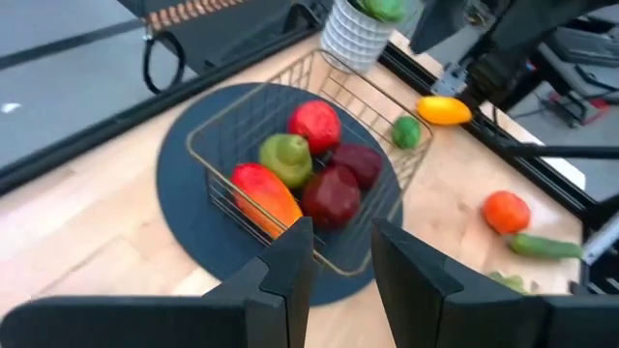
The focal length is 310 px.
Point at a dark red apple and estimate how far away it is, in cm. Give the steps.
Position in the image: (332, 193)
Edge pixels: (311, 178), (353, 216)
Size in the image = √((353 - 311)² + (216 - 178)²) = 57 px
Real size ≈ 7.5 cm
Depth = focal length · real size / size in the image = 310 · 7.5 / 57 = 40.8 cm
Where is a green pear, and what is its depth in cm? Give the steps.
Position in the image: (284, 148)
Edge pixels: (267, 138), (309, 174)
Size in the image = √((309 - 267)² + (174 - 138)²) = 55 px
Real size ≈ 7.6 cm
Depth = focal length · real size / size in the image = 310 · 7.6 / 55 = 42.8 cm
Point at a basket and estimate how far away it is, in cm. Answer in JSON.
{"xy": [224, 140], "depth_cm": 47.1}
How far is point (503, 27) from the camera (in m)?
0.19
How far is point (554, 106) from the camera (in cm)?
286.5
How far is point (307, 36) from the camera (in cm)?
67.6
